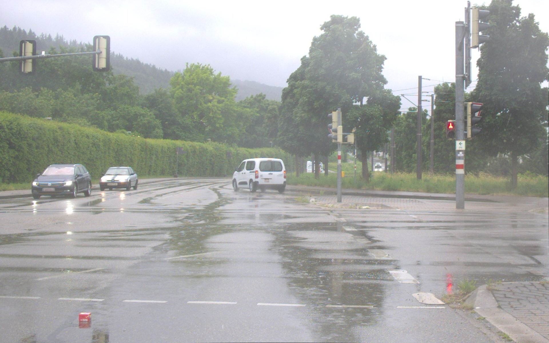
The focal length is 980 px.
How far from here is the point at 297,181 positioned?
62.3 m

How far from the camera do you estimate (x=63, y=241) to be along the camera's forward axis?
17.7 meters

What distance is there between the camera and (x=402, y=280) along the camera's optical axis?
12211 millimetres

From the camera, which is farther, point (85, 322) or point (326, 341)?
point (85, 322)

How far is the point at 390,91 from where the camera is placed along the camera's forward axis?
5532 cm

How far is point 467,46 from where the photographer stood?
31642 mm

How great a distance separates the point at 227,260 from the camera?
1432 centimetres

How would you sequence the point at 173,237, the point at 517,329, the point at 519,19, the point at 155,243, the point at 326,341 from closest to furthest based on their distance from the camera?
the point at 326,341 < the point at 517,329 < the point at 155,243 < the point at 173,237 < the point at 519,19

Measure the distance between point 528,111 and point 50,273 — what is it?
3573cm

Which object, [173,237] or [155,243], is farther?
[173,237]

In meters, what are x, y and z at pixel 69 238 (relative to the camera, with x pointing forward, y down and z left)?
(18.21, 1.30, 3.78)

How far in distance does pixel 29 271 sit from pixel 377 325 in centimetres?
570

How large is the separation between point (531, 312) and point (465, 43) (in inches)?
912

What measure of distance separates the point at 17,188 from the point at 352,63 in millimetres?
18706

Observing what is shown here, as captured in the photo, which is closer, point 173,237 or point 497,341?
point 497,341

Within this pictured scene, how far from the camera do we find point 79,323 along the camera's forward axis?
29.1 feet

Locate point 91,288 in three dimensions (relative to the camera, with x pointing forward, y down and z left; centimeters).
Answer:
(1136, 139, 211)

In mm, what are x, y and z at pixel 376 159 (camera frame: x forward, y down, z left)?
(55322, -494, -5844)

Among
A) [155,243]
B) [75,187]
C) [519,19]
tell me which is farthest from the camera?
[519,19]

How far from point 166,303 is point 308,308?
1469mm

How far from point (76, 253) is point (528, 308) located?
816 cm

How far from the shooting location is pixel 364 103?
173ft

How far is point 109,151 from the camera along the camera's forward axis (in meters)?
76.1
